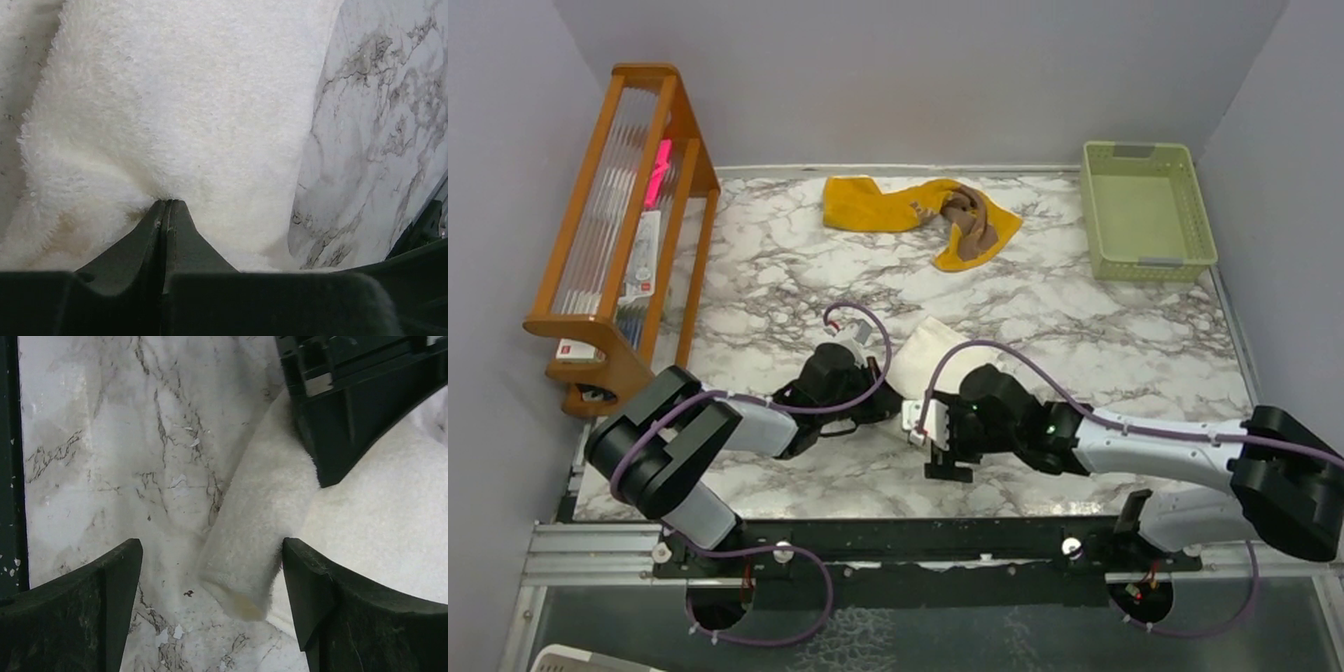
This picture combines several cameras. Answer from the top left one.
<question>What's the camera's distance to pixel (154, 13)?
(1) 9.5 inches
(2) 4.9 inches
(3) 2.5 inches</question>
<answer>(2)</answer>
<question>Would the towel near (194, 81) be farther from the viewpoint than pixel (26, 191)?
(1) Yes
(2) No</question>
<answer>(1)</answer>
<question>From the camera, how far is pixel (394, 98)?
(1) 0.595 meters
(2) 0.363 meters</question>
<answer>(2)</answer>
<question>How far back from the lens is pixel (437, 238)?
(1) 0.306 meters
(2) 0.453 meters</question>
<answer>(2)</answer>
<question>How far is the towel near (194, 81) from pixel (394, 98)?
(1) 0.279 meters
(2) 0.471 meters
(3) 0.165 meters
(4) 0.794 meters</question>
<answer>(1)</answer>
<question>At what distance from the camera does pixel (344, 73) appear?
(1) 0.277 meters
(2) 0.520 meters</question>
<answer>(1)</answer>
